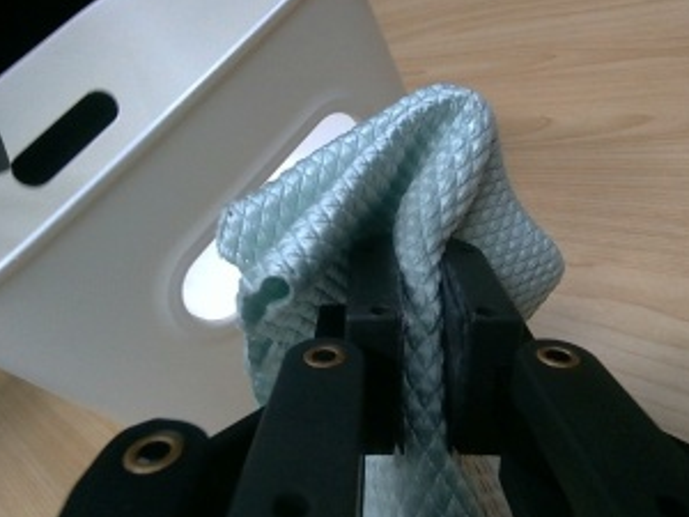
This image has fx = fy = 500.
**Distance from the surface at (476, 109) to the surface at (667, 12) (m)?**
0.276

**Estimate the camera's range to the surface at (345, 414). In m, please.**
0.060

**Could you estimate how far the surface at (125, 504) is from the camera (m)?**
0.052

**Which object has the greater depth, the surface at (667, 12) or the surface at (476, 109)?**
surface at (667, 12)

**More than 0.1 meters between the camera and the surface at (687, 67)?**
Yes

**How much distance separates the camera from the surface at (628, 332) (m)?**
0.187

**I need the actual distance from the surface at (125, 504) to the surface at (687, 67), not the on-screen one. In m, please.**
0.314

